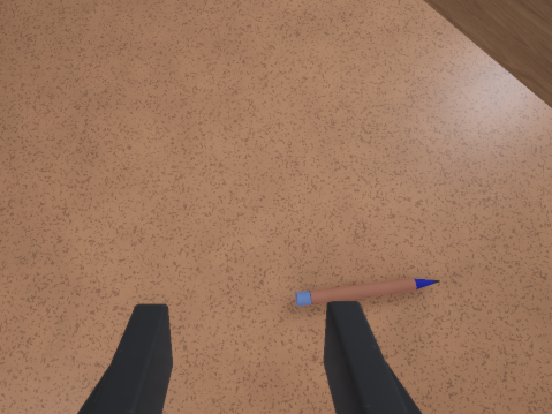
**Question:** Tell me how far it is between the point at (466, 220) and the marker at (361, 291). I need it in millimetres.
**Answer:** 135 mm.

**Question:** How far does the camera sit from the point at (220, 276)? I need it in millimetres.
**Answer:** 413 mm.

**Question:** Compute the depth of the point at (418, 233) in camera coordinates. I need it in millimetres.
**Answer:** 433 mm.

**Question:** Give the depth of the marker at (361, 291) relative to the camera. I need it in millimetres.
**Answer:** 402 mm.

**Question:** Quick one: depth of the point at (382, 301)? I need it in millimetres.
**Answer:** 412 mm.

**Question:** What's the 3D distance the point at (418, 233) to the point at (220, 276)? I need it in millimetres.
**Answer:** 202 mm.

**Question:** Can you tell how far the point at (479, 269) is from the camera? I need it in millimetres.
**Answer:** 425 mm.

